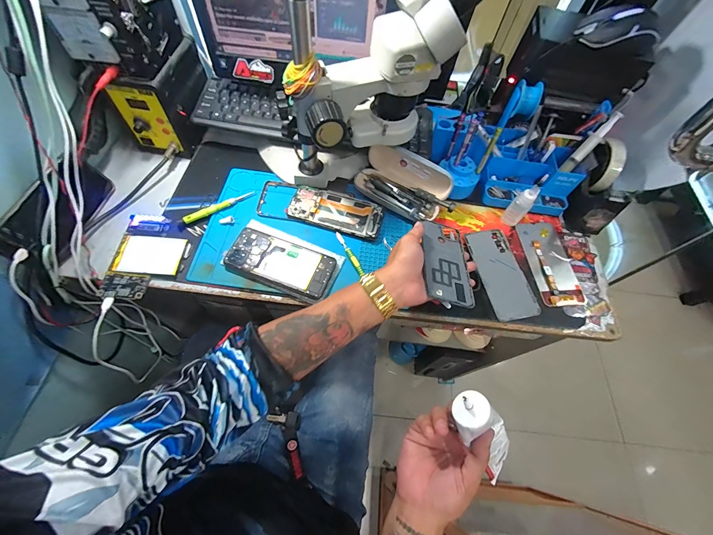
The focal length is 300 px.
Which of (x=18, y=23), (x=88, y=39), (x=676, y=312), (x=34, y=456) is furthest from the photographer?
(x=676, y=312)

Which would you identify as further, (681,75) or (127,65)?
(681,75)

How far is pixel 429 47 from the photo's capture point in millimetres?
364

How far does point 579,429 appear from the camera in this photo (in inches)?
44.08

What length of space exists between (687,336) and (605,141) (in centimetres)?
148.8

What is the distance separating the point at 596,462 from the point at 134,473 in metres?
1.39

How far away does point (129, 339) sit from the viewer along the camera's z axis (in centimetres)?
65.9

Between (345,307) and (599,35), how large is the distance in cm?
51.9

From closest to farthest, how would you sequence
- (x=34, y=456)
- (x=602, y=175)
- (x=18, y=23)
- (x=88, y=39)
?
(x=34, y=456) < (x=18, y=23) < (x=88, y=39) < (x=602, y=175)

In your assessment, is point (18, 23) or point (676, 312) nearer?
point (18, 23)

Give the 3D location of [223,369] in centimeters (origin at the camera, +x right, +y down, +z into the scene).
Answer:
(-14.1, 10.9, 31.9)

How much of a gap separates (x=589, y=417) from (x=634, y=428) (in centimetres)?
54.7

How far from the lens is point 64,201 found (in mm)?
406

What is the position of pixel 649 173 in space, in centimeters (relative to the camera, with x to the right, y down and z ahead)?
(50.8, -16.4, 51.9)

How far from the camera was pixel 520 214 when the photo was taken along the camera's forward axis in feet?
1.70

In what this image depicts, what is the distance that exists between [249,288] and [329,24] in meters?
0.42

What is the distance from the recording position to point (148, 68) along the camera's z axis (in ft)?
1.44

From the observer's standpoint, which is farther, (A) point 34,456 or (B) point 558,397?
(B) point 558,397

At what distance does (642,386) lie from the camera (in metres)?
1.46

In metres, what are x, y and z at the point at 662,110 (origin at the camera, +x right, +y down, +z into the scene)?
(0.520, -0.267, 0.509)

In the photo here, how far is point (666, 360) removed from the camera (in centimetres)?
143.8

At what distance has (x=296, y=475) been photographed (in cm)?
44.8

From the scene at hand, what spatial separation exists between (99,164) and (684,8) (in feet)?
3.34
